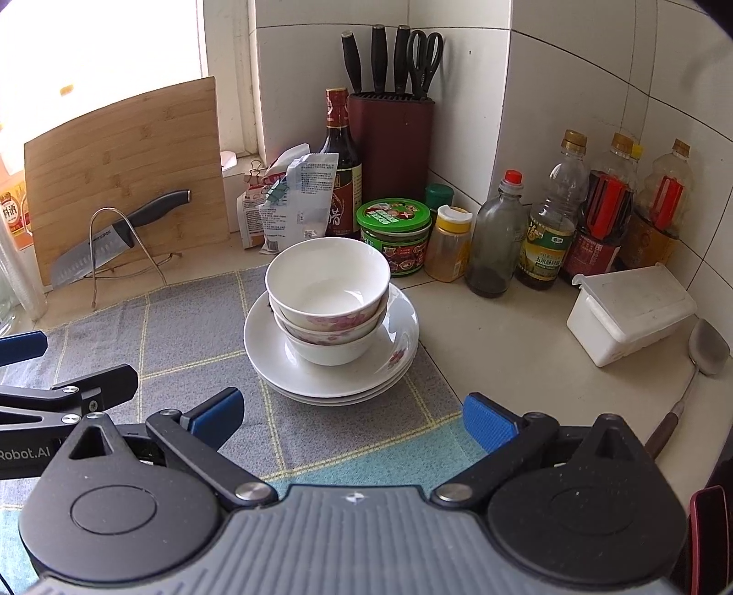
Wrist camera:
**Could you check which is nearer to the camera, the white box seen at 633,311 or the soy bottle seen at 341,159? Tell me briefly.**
It looks like the white box is nearer.

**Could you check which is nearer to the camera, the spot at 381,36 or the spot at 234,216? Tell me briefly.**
It looks like the spot at 381,36 is nearer.

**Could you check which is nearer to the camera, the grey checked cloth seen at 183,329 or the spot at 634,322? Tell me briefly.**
It looks like the spot at 634,322 is nearer.

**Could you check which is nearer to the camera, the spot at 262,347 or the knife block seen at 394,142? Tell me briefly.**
It looks like the spot at 262,347 is nearer.

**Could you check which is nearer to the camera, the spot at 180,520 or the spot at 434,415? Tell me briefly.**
It looks like the spot at 180,520 is nearer.

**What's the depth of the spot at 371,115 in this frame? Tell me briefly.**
It's roughly 43.0 centimetres from the lens.

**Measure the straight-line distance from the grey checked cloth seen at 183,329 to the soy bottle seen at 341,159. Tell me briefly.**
Roughly 31.5 centimetres in a straight line.

